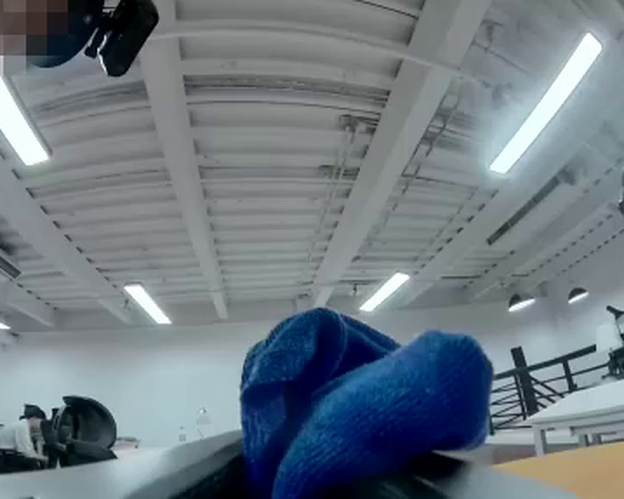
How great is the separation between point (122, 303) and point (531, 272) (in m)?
6.755

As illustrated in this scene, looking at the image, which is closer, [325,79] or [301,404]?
[301,404]

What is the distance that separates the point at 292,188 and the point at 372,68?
1.173 meters

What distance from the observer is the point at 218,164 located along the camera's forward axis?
2.047 meters

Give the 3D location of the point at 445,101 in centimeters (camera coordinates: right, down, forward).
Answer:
(102.5, -116.4, 185.2)

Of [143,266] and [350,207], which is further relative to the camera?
[143,266]

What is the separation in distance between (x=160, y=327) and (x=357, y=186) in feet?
11.054

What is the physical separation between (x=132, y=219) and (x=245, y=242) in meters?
1.220

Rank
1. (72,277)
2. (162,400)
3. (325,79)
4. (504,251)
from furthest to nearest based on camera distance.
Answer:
(504,251)
(162,400)
(72,277)
(325,79)

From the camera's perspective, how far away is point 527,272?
3897 millimetres

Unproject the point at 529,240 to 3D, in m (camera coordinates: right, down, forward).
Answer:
(3.139, -0.235, 3.273)

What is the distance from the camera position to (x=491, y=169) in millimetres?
1727

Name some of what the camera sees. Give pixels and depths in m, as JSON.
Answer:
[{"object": "cloth", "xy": [339, 433], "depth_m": 0.060}]

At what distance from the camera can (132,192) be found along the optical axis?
6.818ft

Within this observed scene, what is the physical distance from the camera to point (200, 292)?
366.8 cm

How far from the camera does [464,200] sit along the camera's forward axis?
2837 millimetres

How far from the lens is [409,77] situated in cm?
155.7

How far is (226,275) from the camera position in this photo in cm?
341.9
